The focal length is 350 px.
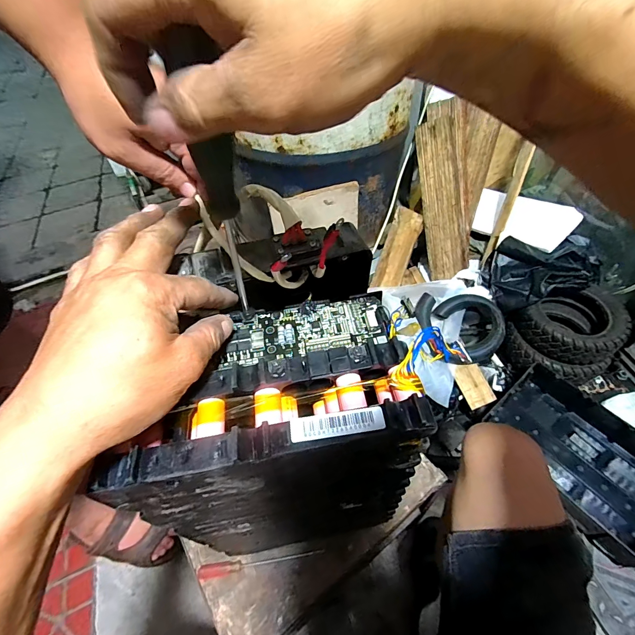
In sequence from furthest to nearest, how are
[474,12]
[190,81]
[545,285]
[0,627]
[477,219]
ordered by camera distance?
[477,219] > [545,285] > [0,627] > [190,81] > [474,12]

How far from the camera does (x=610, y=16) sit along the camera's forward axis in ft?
0.334

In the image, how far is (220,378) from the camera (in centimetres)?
25.6

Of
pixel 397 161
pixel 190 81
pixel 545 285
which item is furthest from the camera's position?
pixel 397 161

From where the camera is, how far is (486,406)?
0.881 m

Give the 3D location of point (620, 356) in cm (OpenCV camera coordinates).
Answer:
(86.5, 11.0, 95.8)

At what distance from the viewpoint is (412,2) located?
4.39 inches

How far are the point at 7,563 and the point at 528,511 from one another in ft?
1.648

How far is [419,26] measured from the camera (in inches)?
4.55

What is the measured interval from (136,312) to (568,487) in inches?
38.76

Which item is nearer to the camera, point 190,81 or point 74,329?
point 190,81

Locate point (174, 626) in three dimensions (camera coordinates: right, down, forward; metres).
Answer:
(-0.283, 0.617, 0.742)

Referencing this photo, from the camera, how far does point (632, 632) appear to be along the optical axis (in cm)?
66.4

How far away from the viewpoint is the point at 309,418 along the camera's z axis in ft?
0.758

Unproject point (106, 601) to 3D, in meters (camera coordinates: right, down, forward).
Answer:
(-0.428, 0.579, 0.767)

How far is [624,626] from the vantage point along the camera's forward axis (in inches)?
26.46

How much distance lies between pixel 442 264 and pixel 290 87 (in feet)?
3.157

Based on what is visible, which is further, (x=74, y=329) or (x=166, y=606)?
(x=166, y=606)

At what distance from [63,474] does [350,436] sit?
0.149m

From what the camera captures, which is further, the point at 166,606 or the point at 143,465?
the point at 166,606

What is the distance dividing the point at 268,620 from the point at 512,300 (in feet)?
2.775

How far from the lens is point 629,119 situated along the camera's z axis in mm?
117

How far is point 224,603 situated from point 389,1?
1.952 feet
